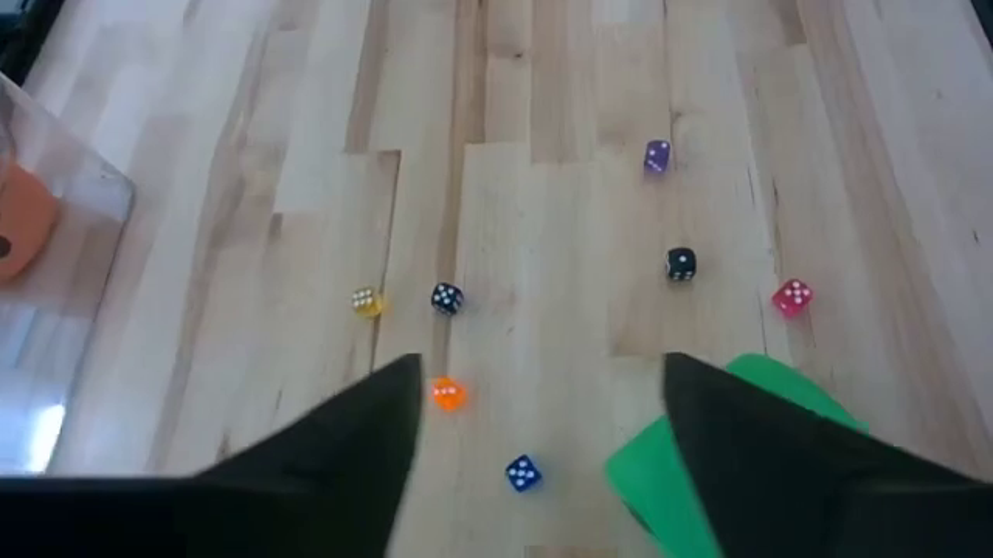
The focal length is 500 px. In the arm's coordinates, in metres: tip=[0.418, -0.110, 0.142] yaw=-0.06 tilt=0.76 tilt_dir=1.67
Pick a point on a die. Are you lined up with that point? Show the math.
Die: pixel (793, 298)
Spot straight below the gripper: (569, 441)
Offset right in the image: about 0.114 m
Offset up in the image: about 0.065 m
Image right, in the arm's axes = (cos(yaw), sin(yaw)) = (cos(-0.06), sin(-0.06)) = (0.998, -0.060)
Image up, in the arm's axes = (-sin(yaw), cos(yaw)) = (0.060, 0.998)
Move = offset right * image right + offset up * image up = 0.114 * (0.998, -0.060) + 0.065 * (0.060, 0.998) = (0.118, 0.058) m
New position = tip + move = (0.418, -0.110) + (0.118, 0.058) = (0.536, -0.052) m
Length of the move = sqrt(0.118^2 + 0.058^2) = 0.131 m
Lined up (within 0.02 m)? 0.131 >= 0.02, so no
